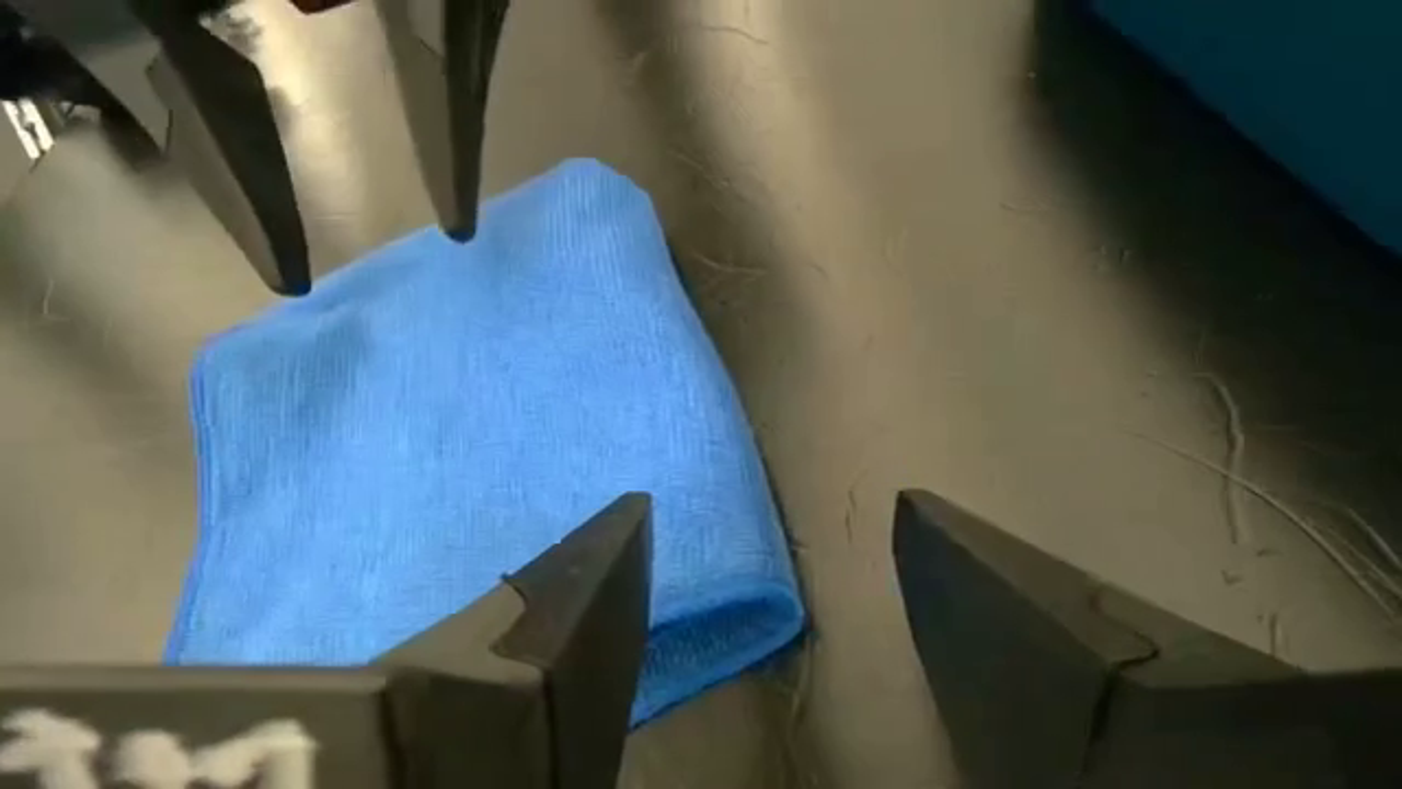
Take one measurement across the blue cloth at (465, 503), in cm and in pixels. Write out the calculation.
True size ≈ 15.4 cm
Edges: (170, 637), (730, 384)
Apparent size = √((730 − 170)² + (637 − 384)²) = 614 px
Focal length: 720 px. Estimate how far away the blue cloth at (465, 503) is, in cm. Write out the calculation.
Distance from the camera = focal length × true size / apparent size = 720 × 15.4 / 614 = 18.1 cm
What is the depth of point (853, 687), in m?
0.131
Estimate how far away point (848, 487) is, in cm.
15.1
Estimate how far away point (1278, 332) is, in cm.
14.0
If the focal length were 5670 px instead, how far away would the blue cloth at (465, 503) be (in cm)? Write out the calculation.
Distance from the camera = focal length × true size / apparent size = 5670 × 15.4 / 614 = 142.2 cm
